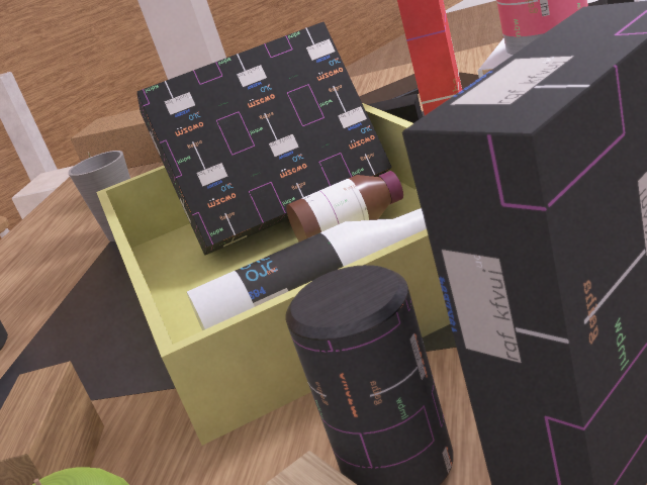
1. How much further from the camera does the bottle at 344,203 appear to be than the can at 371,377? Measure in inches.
12.9 inches
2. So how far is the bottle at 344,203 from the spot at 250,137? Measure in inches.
4.7 inches
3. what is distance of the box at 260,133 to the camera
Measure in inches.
29.8 inches
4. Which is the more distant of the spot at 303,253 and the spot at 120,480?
the spot at 303,253
